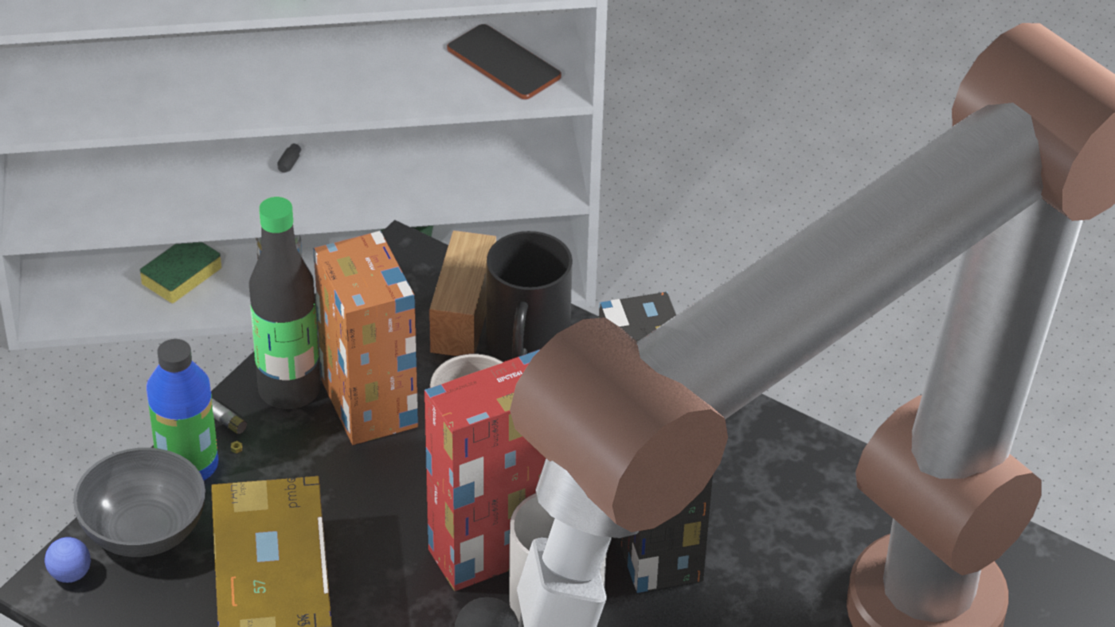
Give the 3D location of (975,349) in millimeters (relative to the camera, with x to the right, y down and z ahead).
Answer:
(330, 29, 2073)

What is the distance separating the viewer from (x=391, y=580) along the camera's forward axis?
2345 millimetres

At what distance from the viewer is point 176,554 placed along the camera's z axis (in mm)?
2362

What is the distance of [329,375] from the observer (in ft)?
8.137

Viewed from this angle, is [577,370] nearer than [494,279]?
Yes

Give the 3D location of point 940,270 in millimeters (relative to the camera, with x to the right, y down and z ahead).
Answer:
(557, -62, 3817)

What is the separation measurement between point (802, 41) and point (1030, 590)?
196.7 centimetres

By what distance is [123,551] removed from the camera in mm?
2321

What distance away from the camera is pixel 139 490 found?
2.403 m

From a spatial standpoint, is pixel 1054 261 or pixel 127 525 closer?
pixel 1054 261

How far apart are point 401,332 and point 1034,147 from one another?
68.9cm

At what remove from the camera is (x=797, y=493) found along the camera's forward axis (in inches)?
95.62

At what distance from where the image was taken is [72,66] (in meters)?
3.529

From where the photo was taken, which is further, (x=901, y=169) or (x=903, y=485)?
(x=903, y=485)

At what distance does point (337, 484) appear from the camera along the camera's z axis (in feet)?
7.961

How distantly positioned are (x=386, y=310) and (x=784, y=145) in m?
1.747

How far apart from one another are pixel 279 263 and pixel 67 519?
1.176 metres
